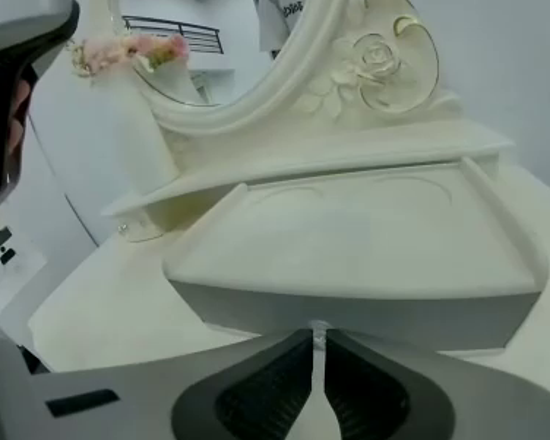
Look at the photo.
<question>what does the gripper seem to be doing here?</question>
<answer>it looks like it's gripping the small knob on the front of the vanity's middle part, probably to open or close it.</answer>
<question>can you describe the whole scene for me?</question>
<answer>a gripper with dark fingertips is up close to a cream-colored vanity with a curved, ornate mirror on top. pink flowers in a white vase stand on the left, and the mirror reflects a bright room with a dark railing-like shape. the wall behind is pale.</answer>
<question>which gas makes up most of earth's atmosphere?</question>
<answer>nitrogen</answer>
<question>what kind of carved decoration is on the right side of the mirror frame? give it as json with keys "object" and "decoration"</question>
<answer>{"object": "mirror frame", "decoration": "carved rose with leaves and scrollwork"}</answer>
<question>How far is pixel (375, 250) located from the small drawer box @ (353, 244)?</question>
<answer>1.5 centimetres</answer>
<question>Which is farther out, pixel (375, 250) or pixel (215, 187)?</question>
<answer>pixel (215, 187)</answer>
